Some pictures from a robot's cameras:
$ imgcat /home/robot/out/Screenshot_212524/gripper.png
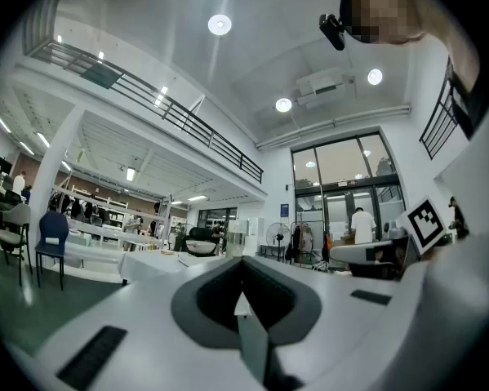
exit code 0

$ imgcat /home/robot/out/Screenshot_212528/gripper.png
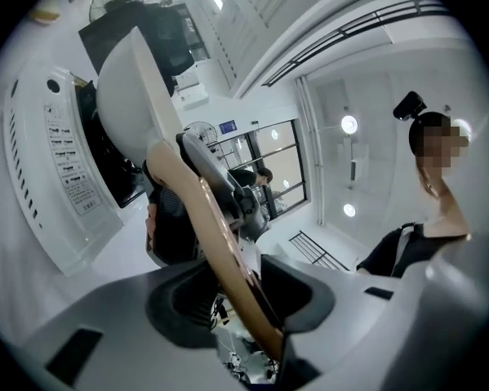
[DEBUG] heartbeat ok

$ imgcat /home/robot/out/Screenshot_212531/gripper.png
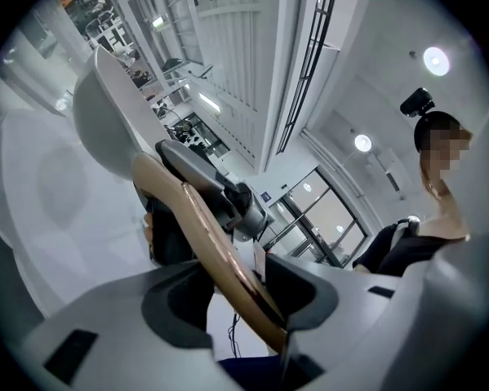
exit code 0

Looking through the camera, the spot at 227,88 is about 2.54 m away.
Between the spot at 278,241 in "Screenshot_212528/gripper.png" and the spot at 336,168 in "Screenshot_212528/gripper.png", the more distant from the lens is the spot at 278,241 in "Screenshot_212528/gripper.png".
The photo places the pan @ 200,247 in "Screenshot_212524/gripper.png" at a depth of 1.03 m.
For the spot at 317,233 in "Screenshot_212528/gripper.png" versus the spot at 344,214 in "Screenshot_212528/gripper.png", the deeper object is the spot at 317,233 in "Screenshot_212528/gripper.png".
